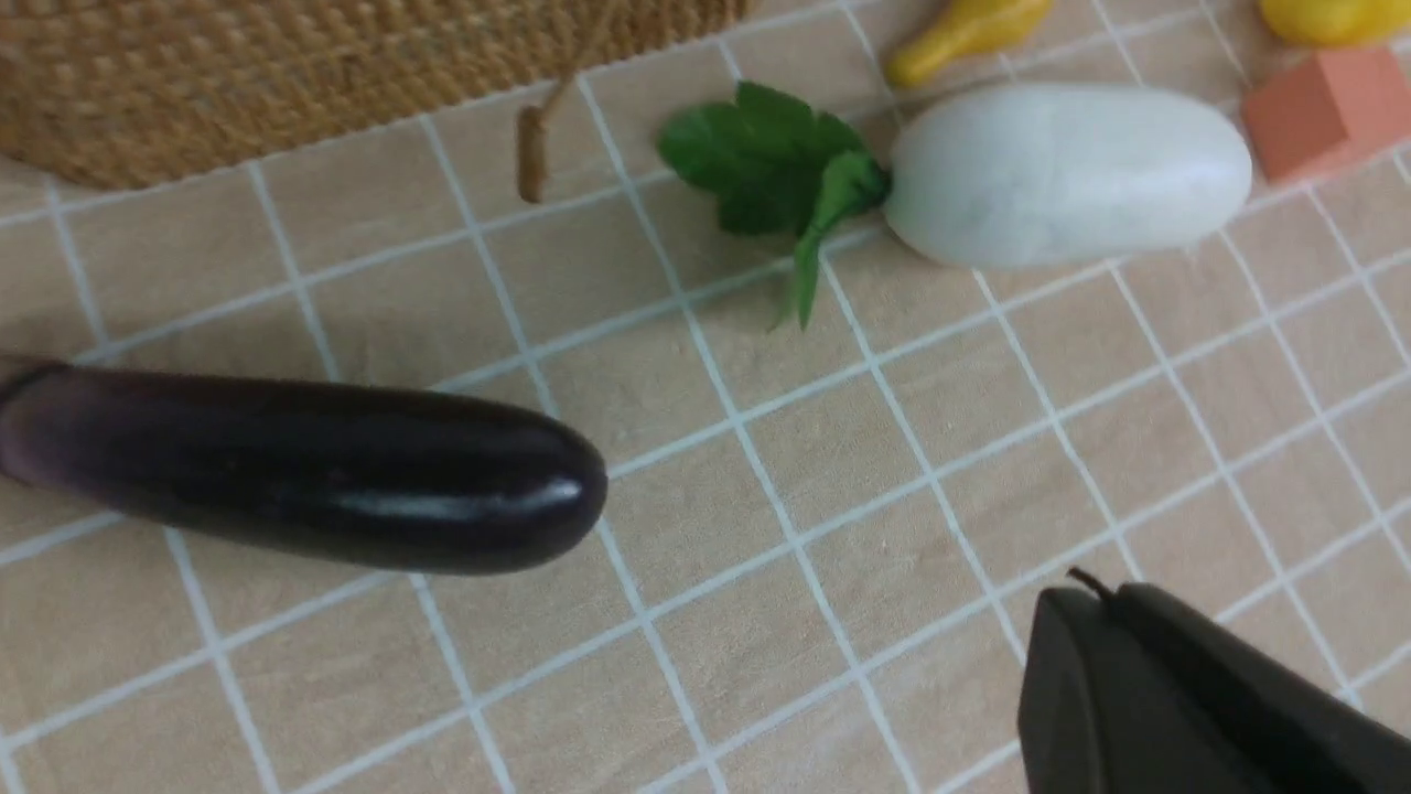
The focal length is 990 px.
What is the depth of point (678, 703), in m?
0.264
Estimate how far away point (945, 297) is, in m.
0.316
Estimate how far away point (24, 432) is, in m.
0.214
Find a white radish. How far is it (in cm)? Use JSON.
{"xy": [1064, 172], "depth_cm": 27.7}
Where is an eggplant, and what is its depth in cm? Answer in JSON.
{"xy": [310, 473], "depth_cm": 21.1}
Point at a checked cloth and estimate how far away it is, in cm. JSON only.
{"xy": [772, 619], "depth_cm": 27.6}
